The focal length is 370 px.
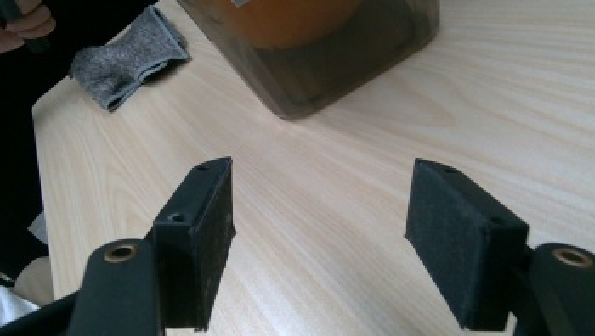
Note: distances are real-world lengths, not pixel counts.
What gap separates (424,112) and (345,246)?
0.086 m

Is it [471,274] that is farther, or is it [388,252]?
[388,252]

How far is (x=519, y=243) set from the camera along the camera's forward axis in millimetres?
70

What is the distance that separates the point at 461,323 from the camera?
7.8 cm

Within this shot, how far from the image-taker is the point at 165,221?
0.070 meters

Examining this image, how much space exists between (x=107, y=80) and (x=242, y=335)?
34.8 cm

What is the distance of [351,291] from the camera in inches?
6.21

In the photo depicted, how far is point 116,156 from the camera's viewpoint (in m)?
0.328

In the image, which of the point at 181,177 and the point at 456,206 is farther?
the point at 181,177

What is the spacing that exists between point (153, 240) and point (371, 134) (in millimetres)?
157

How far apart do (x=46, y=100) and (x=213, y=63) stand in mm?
350

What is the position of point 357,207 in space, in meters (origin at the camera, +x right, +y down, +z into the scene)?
(0.029, 0.019, 0.182)

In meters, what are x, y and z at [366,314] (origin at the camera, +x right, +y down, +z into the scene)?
(0.027, 0.058, 0.149)

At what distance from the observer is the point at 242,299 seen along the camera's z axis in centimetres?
17.9

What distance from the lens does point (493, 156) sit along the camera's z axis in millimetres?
167

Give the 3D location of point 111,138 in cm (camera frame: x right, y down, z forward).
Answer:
(-18.4, -2.9, 35.8)

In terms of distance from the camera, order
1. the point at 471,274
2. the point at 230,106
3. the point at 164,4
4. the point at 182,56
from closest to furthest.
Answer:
the point at 471,274
the point at 230,106
the point at 182,56
the point at 164,4

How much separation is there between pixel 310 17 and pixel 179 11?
41.1 cm

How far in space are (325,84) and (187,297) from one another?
0.176 meters

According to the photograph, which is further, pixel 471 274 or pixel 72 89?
pixel 72 89

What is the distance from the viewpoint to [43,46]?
0.455 m

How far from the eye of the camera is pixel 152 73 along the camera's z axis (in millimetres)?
377

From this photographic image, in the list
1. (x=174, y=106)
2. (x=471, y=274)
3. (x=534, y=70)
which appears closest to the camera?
(x=471, y=274)
